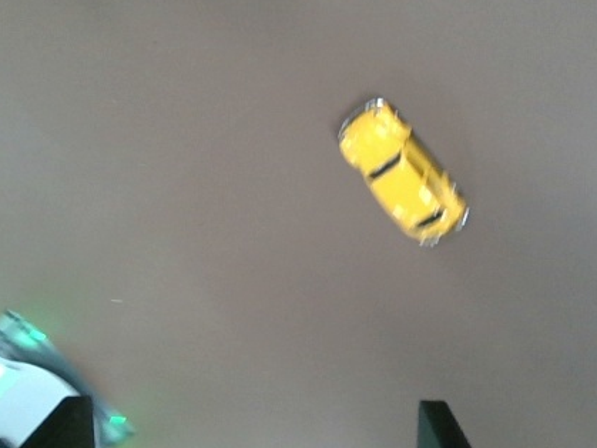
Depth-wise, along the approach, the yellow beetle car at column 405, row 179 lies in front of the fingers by 221 mm.
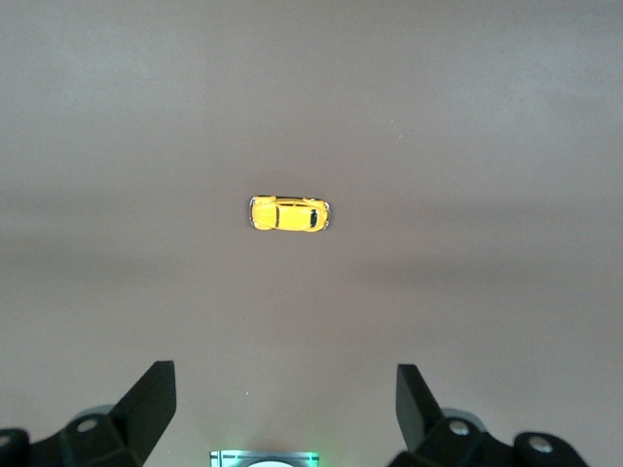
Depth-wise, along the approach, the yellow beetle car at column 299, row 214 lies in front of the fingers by 353 mm.
